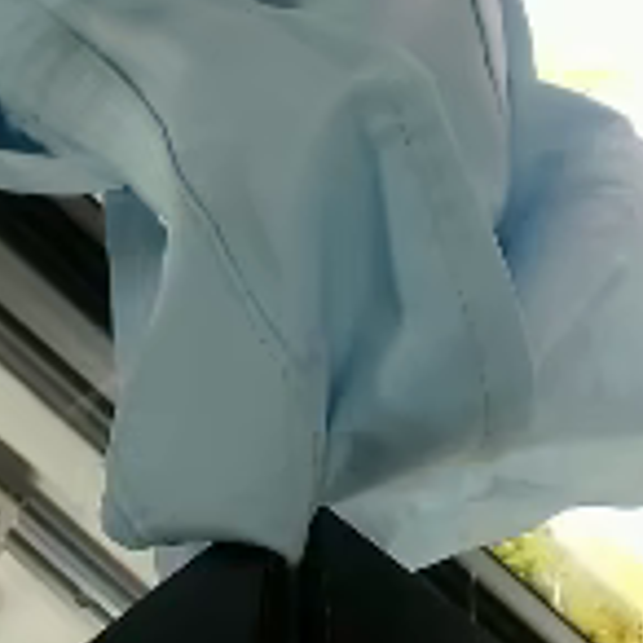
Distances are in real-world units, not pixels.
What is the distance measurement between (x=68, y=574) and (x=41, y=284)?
0.13m

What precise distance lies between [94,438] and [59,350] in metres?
0.04

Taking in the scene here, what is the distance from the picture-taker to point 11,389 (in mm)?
441

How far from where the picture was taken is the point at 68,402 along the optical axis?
1.446 ft

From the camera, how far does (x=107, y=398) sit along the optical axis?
441 mm

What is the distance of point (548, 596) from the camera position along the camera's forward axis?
43.5 centimetres

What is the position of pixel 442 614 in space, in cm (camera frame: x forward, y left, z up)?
(12.0, -1.4, -3.5)

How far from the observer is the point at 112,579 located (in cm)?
45.0

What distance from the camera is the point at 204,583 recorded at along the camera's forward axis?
0.13 m

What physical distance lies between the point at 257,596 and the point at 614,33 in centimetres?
28.5

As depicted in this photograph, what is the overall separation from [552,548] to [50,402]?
224 mm

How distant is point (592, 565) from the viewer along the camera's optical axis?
1.395 ft

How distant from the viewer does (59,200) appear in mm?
424

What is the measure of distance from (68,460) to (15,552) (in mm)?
51

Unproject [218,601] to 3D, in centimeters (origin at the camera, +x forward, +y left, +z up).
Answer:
(12.2, 1.3, -3.5)

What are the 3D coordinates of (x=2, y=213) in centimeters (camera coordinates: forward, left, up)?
(43.1, 13.8, 4.7)

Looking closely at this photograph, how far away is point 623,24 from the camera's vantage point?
35.7 cm

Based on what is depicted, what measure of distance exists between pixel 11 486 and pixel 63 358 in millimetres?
66
